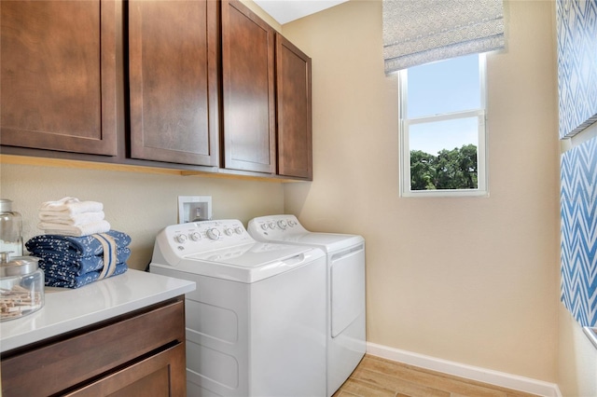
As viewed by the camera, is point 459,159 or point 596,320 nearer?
point 596,320

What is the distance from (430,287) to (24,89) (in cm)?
234

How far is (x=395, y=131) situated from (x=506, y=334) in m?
1.52

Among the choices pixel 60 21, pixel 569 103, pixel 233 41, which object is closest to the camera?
pixel 60 21

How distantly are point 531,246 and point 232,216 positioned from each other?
76.9 inches

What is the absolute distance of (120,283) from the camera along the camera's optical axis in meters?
1.10

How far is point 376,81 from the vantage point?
228cm

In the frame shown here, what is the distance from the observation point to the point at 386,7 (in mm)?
2178

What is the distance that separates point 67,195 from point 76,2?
2.51ft

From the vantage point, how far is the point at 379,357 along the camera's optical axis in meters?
2.26

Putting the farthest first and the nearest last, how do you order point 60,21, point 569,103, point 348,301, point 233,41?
point 348,301, point 233,41, point 569,103, point 60,21

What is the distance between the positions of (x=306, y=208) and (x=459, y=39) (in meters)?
1.64

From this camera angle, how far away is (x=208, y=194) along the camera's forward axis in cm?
201

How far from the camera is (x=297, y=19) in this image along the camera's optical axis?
263 cm

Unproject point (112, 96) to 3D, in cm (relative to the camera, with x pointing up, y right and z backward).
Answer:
(38, -70, -111)

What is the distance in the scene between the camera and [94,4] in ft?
3.51

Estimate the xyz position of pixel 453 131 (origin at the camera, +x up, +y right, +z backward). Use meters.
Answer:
(0.47, 1.09, -2.08)

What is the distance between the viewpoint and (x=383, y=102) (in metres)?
2.25

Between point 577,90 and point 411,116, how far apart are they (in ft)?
3.68

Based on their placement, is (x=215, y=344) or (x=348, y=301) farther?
(x=348, y=301)

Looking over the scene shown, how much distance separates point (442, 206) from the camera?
2064mm

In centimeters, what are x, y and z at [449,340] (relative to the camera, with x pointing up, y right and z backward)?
(-98, 104, -204)

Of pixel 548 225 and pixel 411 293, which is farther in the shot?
pixel 411 293
